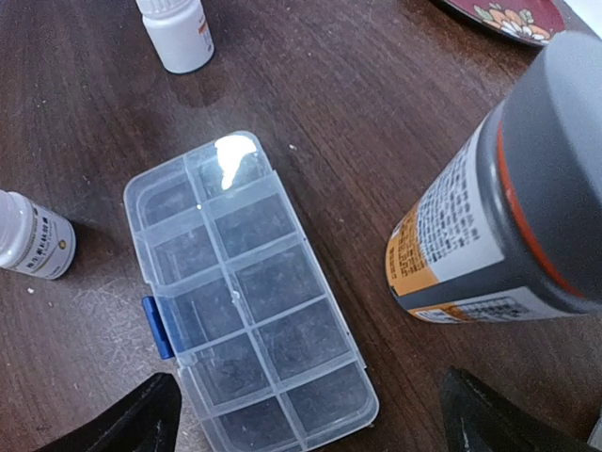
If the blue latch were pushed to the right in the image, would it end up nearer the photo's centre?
yes

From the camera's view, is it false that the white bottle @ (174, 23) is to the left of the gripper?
no

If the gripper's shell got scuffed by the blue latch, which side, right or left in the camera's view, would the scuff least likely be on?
right

